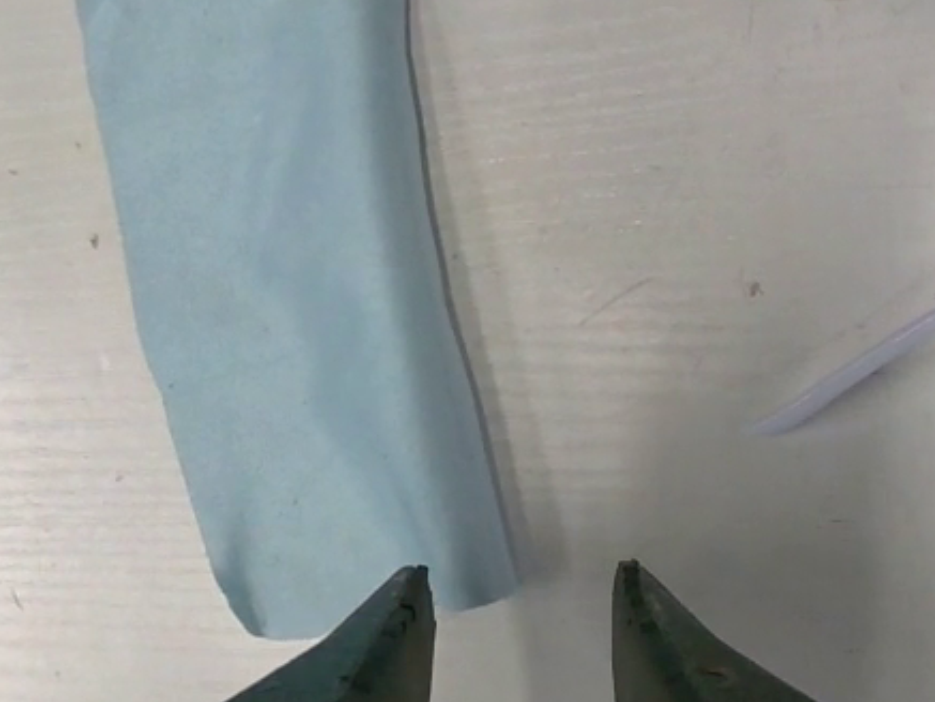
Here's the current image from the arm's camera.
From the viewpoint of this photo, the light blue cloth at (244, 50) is 18.1 cm away.
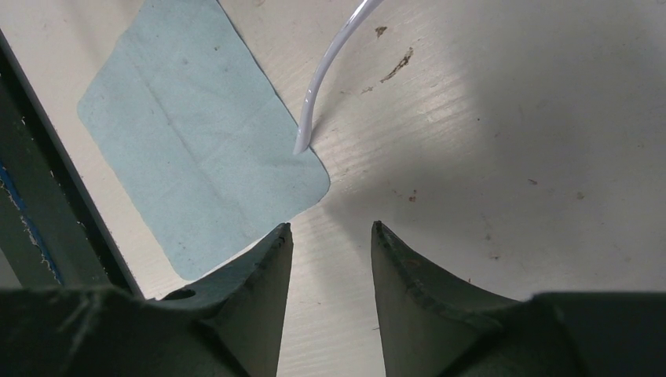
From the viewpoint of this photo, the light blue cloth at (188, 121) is 19.0 cm away.
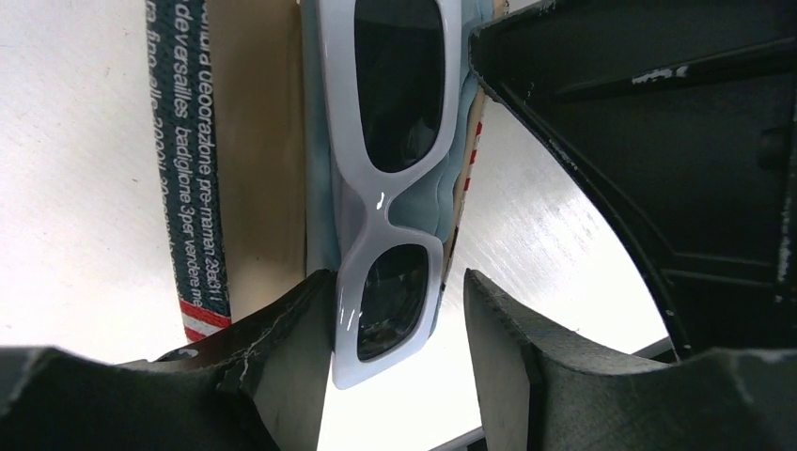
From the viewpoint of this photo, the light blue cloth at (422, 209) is 13.5 cm away.
